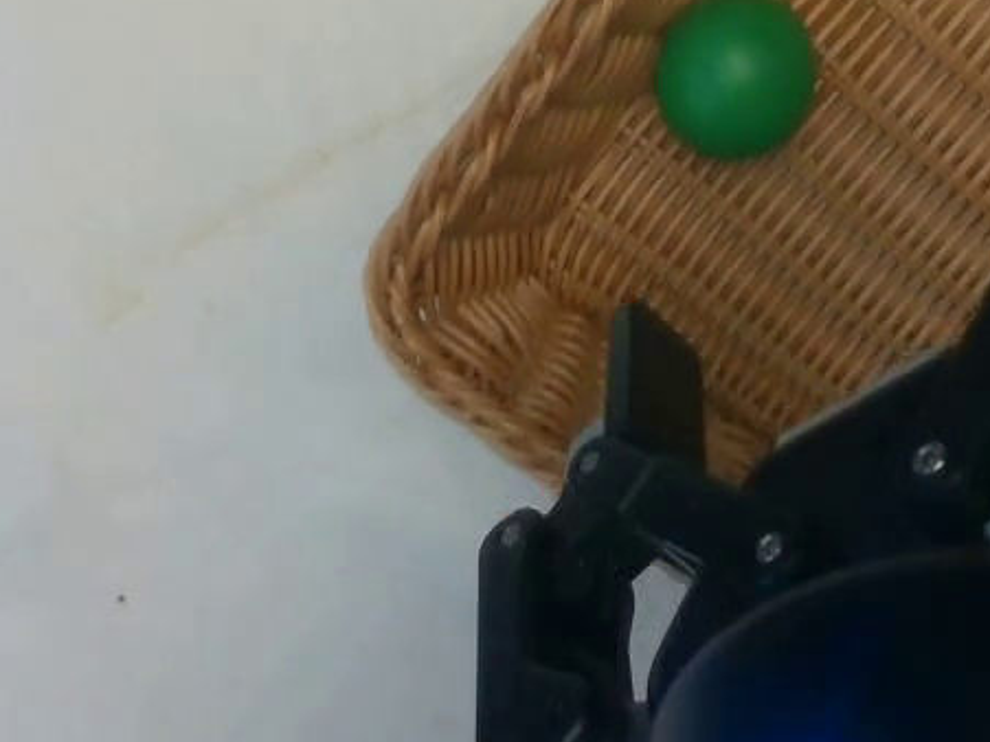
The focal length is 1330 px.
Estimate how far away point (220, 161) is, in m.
0.416
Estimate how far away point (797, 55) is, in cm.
36.5
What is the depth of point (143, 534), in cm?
47.5
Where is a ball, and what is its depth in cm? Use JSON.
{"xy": [734, 73], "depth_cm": 36.0}
